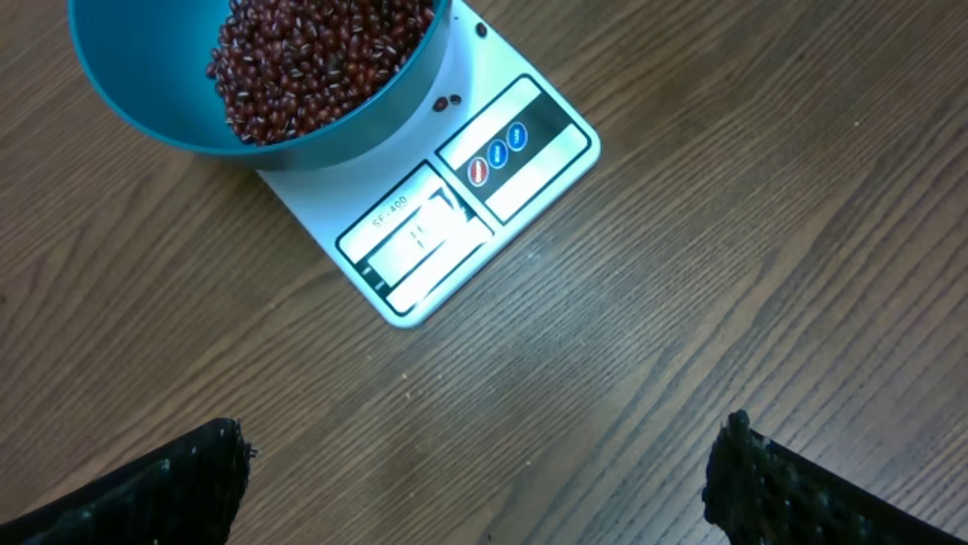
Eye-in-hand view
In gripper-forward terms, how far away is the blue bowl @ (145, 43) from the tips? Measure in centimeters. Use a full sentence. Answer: In the pointing direction, the distance still to close between the jaws and the blue bowl is 18.7 centimetres.
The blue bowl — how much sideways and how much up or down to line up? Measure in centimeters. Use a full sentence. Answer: For a straight-on approach to the blue bowl, shift the end effector 16.3 centimetres left and 6.9 centimetres up.
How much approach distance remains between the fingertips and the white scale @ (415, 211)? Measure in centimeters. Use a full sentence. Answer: Along the tool axis, the white scale sits beyond the tool tip by 18.2 centimetres.
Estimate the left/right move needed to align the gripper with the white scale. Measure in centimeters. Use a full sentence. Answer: The off-center distance of the white scale from the gripper centerline is 3.8 centimetres left.
